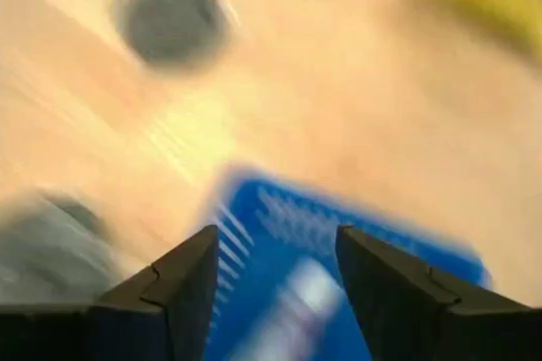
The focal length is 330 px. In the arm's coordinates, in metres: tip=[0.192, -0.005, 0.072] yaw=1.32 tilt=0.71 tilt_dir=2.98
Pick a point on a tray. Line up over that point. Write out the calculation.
Tray: at (264, 205)
Going straight down, the gripper lands at: (273, 266)
Error right in the image ~ -0.005 m
Error up in the image ~ 0.040 m
Image right, in the arm's axes = (cos(yaw), sin(yaw)) = (cos(1.32), sin(1.32)) = (0.248, 0.969)
Image up, in the arm's axes = (-sin(yaw), cos(yaw)) = (-0.969, 0.248)
Move = error right * image right + error up * image up = -0.005 * (0.248, 0.969) + 0.040 * (-0.969, 0.248) = (-0.040, 0.005) m
Goal = tip + move = (0.192, -0.005) + (-0.040, 0.005) = (0.152, 0.000) m
Distance to move = sqrt((-0.040)**2 + 0.005**2) = 0.040 m
Lined up before the move (within 0.02 m)? 0.040 >= 0.02, so no
